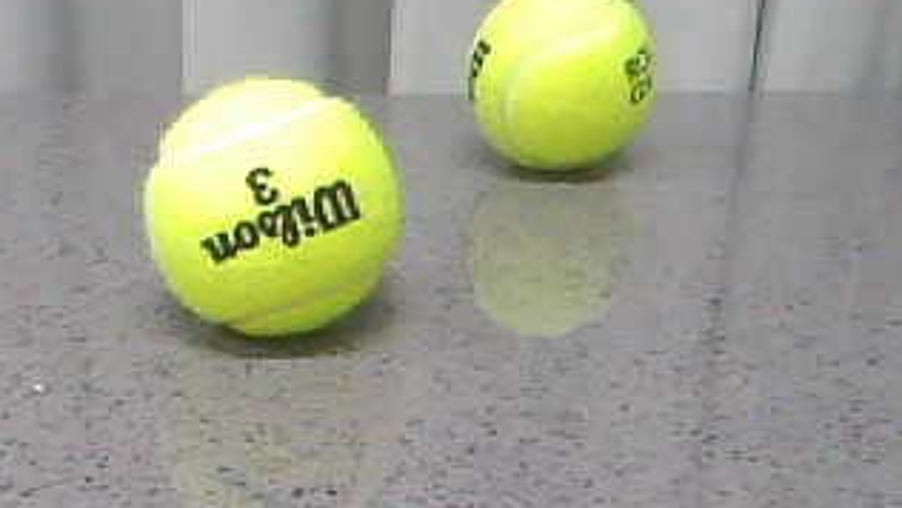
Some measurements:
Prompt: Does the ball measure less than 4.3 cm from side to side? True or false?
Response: False

